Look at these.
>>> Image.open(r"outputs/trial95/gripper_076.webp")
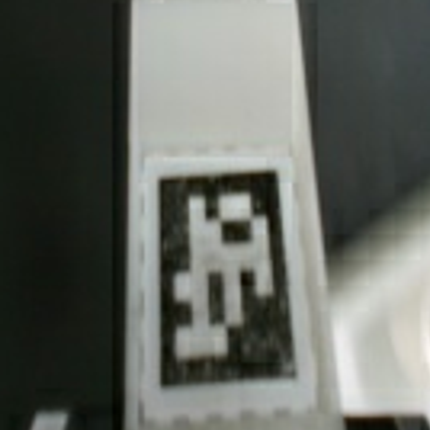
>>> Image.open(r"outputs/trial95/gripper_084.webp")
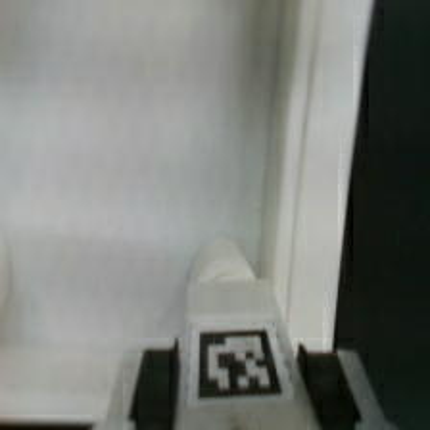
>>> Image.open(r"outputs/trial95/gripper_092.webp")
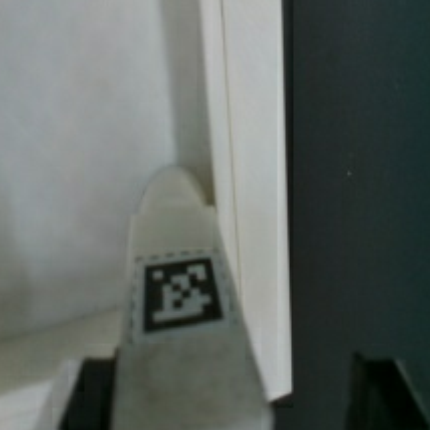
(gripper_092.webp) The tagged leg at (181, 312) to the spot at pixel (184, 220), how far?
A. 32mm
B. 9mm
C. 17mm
A.
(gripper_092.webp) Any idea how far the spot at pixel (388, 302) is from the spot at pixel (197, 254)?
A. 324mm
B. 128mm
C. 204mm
B.
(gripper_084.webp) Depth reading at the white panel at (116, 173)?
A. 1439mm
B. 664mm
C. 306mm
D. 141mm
D.
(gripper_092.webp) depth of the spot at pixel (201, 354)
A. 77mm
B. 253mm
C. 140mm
A.
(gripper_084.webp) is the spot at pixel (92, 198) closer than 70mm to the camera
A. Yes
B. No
B.
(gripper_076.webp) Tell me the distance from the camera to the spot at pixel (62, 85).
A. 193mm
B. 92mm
A.
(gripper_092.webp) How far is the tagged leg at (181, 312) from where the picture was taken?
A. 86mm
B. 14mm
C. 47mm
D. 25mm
A.
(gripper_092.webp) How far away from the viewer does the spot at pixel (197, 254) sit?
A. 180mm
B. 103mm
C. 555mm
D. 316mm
B.
